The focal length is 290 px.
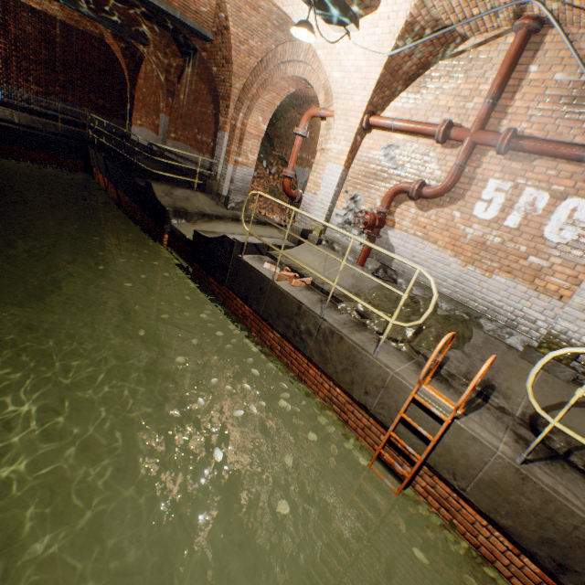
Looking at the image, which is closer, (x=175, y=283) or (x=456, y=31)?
(x=456, y=31)

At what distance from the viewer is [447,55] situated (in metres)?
5.07

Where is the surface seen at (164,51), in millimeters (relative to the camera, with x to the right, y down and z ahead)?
(-4683, -8846, 10742)

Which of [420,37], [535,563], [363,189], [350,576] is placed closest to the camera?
[535,563]

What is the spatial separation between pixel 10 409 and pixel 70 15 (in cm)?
1521

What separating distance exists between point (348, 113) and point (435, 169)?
2.20 metres

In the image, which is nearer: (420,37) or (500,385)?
(500,385)

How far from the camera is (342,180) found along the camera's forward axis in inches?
262

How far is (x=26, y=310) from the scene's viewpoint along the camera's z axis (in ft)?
33.1

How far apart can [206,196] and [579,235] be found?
9163 mm

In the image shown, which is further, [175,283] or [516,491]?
[175,283]

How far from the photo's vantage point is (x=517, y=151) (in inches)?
174

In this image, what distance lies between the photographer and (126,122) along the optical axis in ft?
51.1

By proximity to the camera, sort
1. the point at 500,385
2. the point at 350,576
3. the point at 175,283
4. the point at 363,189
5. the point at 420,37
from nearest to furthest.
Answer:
the point at 500,385 < the point at 350,576 < the point at 420,37 < the point at 363,189 < the point at 175,283

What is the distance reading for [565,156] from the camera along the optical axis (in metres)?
4.04

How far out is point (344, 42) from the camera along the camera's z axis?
5.38 meters

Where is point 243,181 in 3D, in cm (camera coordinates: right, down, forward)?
(-166, -376, 991)

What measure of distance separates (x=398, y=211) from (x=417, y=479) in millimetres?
4559

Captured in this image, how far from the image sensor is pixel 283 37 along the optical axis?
24.3 feet

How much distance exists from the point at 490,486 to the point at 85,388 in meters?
9.14

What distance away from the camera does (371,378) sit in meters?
3.89

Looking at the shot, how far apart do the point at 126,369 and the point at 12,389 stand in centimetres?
260

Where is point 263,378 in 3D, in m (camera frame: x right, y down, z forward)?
(-0.55, 1.65, 5.60)
